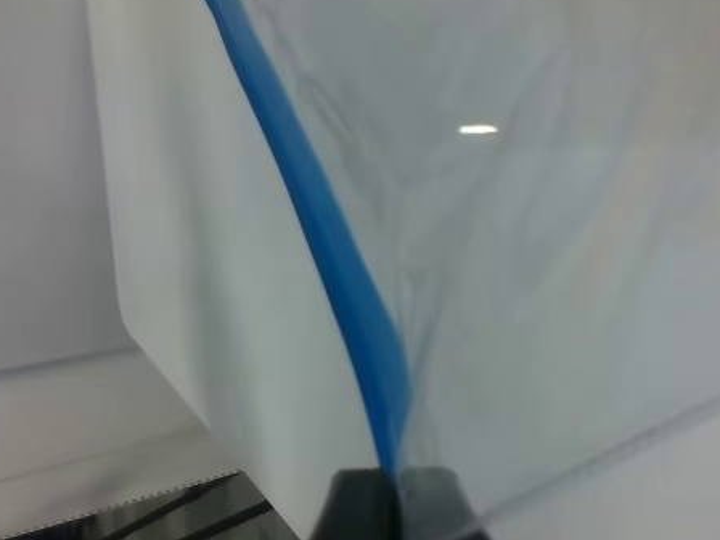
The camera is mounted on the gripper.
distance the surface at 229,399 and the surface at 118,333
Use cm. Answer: about 31.8 centimetres
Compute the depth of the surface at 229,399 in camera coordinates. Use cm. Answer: about 64.7 centimetres
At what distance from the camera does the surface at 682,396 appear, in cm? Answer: about 28.5 centimetres
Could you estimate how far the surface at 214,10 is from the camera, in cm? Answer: about 54.5 centimetres
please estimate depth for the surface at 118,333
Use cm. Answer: about 93.0 centimetres
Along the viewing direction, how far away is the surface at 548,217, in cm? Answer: about 32.6 centimetres
